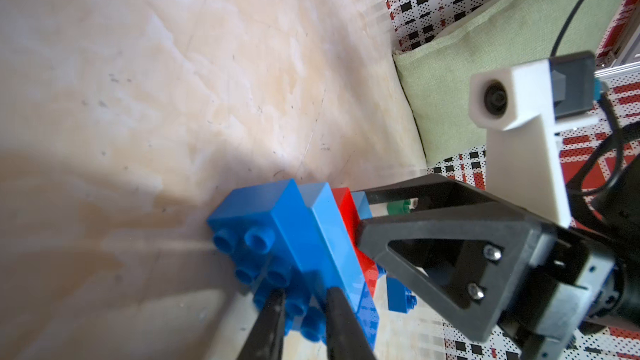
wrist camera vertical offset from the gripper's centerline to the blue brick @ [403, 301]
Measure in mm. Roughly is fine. down 143
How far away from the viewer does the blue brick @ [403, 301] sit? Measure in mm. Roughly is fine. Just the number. 249
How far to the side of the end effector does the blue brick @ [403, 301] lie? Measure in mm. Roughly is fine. right 104
